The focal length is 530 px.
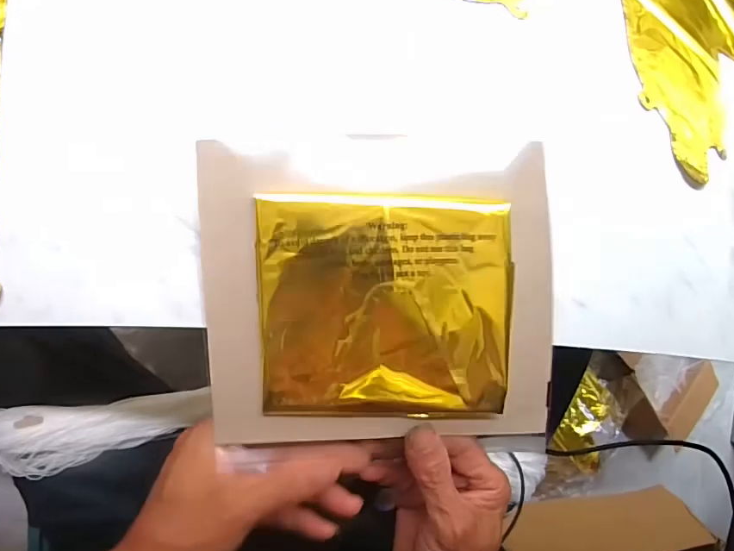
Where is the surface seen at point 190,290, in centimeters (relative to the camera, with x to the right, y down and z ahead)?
(-9.1, 0.7, 26.4)

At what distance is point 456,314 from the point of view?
0.28 m

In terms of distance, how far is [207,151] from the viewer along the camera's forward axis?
0.26 meters

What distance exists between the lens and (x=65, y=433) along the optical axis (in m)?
0.38

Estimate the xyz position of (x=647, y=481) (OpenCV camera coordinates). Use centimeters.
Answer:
(62.4, 37.5, 95.5)

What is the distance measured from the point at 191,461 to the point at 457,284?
171 mm

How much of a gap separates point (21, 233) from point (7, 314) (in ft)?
0.16

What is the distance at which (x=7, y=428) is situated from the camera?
0.36m

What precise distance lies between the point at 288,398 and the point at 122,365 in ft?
0.82

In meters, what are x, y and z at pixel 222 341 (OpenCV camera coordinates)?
(-0.075, 0.034, 0.266)

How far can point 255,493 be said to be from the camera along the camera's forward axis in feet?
0.82

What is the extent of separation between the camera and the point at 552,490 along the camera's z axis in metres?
0.92

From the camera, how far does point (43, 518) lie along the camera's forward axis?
38.9cm

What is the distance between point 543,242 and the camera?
0.29 metres

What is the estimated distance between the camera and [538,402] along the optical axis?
0.29 m
